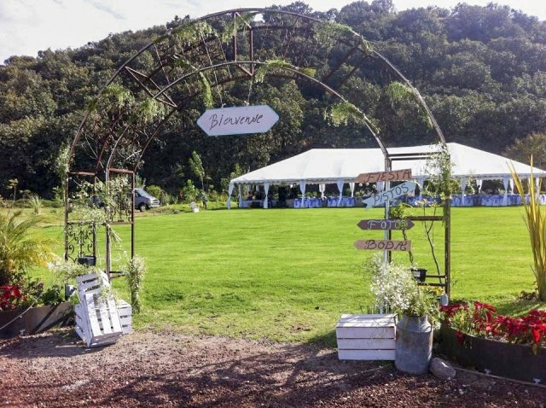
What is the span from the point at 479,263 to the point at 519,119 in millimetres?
35518

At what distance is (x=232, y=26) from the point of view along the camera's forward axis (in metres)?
5.67

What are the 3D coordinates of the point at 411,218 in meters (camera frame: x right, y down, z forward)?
(1.51, 0.15, 5.34)

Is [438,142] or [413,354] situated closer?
[413,354]

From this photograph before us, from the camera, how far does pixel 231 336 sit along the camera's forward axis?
205 inches

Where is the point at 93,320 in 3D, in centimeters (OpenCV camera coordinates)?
(-184, 120, 503)

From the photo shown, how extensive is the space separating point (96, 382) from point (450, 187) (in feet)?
12.8

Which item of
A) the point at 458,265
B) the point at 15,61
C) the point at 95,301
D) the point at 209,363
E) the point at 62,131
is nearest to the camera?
the point at 209,363

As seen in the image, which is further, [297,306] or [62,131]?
[62,131]

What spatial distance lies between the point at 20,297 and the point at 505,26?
2590 inches

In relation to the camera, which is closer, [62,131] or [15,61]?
[62,131]

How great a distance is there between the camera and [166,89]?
6250 mm

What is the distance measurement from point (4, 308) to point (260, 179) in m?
22.0

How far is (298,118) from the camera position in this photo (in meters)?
40.2

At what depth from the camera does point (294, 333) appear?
524cm

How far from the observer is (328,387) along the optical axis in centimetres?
373

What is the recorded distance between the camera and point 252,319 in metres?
5.83

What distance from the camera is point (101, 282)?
538 cm

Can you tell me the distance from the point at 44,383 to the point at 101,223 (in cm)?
232

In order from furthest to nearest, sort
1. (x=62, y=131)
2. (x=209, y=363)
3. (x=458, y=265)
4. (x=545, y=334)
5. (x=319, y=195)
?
(x=62, y=131), (x=319, y=195), (x=458, y=265), (x=209, y=363), (x=545, y=334)

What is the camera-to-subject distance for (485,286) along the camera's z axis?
683 centimetres

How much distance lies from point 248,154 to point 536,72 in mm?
28574

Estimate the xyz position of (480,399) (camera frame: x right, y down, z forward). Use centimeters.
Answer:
(144, 136, 340)
